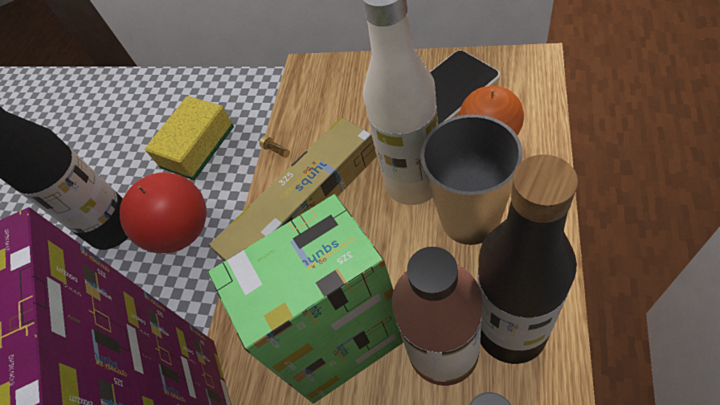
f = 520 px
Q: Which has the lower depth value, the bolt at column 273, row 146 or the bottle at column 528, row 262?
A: bottle
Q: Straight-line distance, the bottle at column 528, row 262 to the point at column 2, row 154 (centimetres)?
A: 42.9
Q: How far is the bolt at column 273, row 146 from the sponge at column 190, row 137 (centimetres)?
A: 9.4
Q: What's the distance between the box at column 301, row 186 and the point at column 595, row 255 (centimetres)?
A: 98.3
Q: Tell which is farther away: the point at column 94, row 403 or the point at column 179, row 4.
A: point at column 179, row 4
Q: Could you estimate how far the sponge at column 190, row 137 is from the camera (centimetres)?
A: 58.1
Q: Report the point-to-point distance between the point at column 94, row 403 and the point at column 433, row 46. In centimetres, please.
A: 82.0
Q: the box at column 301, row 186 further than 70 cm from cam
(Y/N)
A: N.
